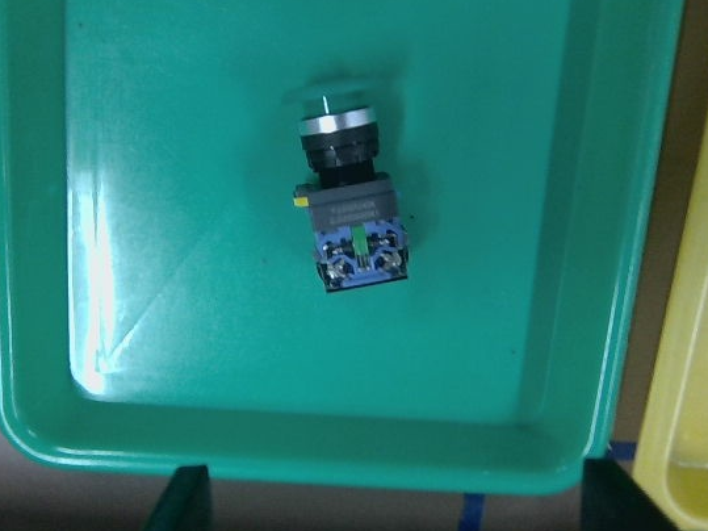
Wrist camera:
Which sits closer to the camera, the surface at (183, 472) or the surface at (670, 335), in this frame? The surface at (183, 472) is closer.
